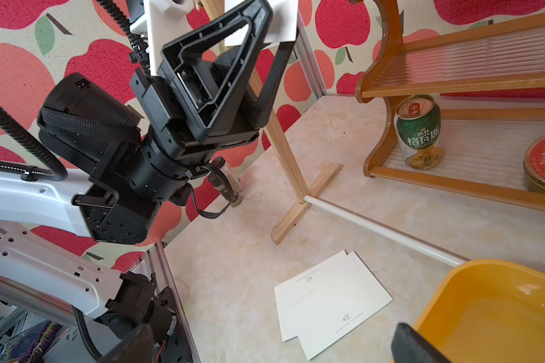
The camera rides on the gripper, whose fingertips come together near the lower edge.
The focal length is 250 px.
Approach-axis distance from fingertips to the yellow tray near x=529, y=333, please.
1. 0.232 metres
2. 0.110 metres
2.
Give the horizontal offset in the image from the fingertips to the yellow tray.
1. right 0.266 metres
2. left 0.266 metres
1.
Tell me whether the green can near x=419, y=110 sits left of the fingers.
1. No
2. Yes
1.
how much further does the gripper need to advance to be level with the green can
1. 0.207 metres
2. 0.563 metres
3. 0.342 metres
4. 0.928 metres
3.
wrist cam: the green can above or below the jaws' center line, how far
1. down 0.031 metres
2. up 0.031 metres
2.
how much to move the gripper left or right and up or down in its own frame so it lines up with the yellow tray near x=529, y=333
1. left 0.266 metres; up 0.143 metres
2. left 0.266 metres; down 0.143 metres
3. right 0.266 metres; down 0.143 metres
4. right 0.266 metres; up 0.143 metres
3.
